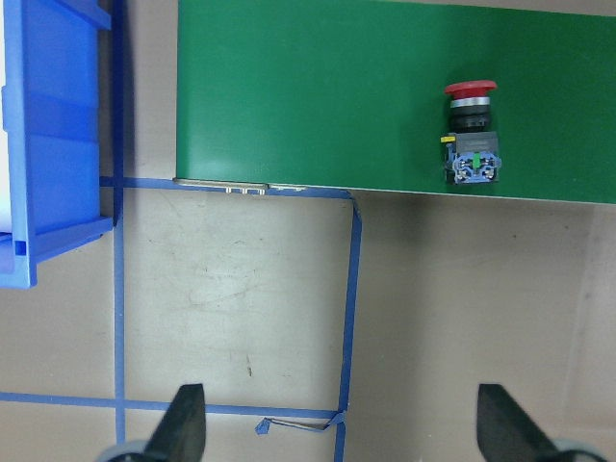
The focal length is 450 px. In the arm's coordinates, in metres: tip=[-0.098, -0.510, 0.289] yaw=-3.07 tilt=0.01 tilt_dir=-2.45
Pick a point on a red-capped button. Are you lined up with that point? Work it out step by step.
Red-capped button: at (474, 89)
Going straight down, the gripper lands at: (322, 257)
Gap right in the picture ~ 0.118 m
Gap up in the picture ~ 0.148 m
Picture right, in the arm's axes = (cos(yaw), sin(yaw)) = (cos(-3.07), sin(-3.07)) = (-0.997, -0.072)
Picture up, in the arm's axes = (-sin(yaw), cos(yaw)) = (0.072, -0.997)
Move = gap right * picture right + gap up * picture up = 0.118 * (-0.997, -0.072) + 0.148 * (0.072, -0.997) = (-0.107, -0.156) m
Goal = tip + move = (-0.098, -0.510) + (-0.107, -0.156) = (-0.205, -0.666) m
Distance to move = sqrt((-0.107)**2 + (-0.156)**2) = 0.189 m
Lined up (within 0.02 m)? 0.189 >= 0.02, so no
